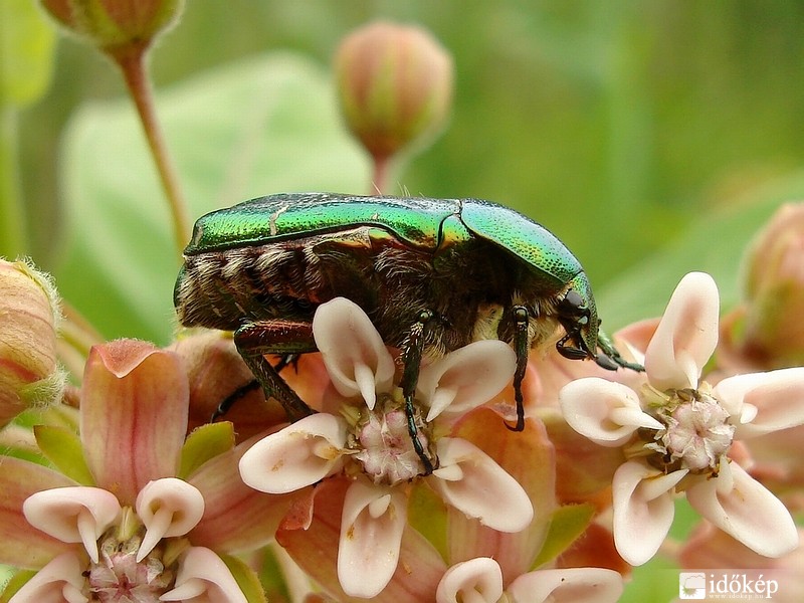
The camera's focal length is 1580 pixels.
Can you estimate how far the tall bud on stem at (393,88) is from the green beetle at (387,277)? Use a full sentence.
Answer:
Between the green beetle at (387,277) and the tall bud on stem at (393,88), the distance is 33 mm.
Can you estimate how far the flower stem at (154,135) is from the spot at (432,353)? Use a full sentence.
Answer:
Between the spot at (432,353) and the flower stem at (154,135), the distance is 23 mm.
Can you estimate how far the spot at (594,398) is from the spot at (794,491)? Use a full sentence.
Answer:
Between the spot at (794,491) and the spot at (594,398), the distance is 16 mm.
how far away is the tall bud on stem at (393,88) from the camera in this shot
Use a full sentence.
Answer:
The tall bud on stem at (393,88) has a depth from the camera of 88 mm.
